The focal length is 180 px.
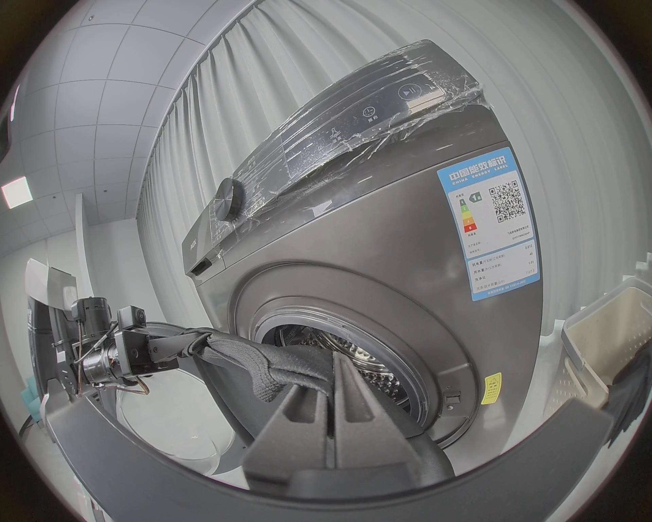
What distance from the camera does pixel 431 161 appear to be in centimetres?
11.5

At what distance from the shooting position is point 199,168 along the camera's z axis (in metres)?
1.07

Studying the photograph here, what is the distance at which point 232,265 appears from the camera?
265 millimetres

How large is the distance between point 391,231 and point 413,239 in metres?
0.02

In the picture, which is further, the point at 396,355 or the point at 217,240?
the point at 217,240

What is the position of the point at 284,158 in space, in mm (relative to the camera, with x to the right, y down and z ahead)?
(-46, -109, 171)

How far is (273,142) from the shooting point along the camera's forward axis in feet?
0.59

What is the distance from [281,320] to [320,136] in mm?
239

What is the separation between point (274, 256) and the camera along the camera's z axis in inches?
8.44

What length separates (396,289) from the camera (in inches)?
6.21

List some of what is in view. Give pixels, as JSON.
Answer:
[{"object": "dark cloth", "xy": [631, 397]}]

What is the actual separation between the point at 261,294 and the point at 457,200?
10.80 inches

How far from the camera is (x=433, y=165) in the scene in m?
0.12

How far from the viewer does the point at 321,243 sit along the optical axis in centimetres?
17.9

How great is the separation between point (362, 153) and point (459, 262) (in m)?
0.12

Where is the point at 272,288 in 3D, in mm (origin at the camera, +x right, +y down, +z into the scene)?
(-79, 40, 250)

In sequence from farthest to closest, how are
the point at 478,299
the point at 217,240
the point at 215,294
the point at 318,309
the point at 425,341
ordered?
the point at 215,294 → the point at 217,240 → the point at 318,309 → the point at 425,341 → the point at 478,299

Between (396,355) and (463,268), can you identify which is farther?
(396,355)
